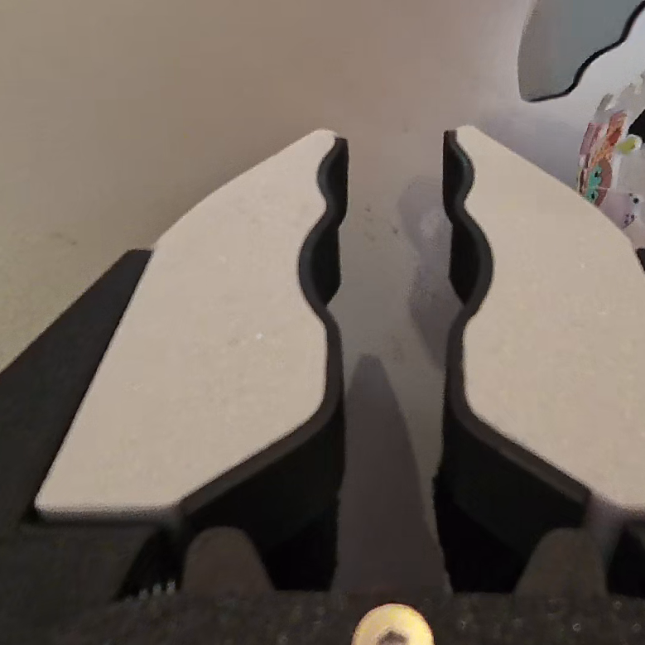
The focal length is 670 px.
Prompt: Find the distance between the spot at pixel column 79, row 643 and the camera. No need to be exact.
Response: Looks like 6 centimetres.

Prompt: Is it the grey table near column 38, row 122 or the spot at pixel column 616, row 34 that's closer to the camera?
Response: I'd say the spot at pixel column 616, row 34.

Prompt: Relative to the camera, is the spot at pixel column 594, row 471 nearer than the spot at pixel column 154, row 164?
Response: Yes.

